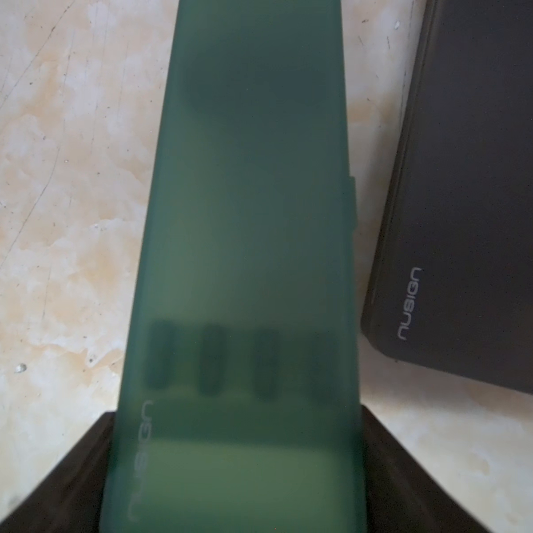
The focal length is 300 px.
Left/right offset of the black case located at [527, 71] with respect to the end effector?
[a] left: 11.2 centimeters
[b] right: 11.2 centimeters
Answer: b
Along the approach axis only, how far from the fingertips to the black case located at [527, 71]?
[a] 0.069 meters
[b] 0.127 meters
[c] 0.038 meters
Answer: a
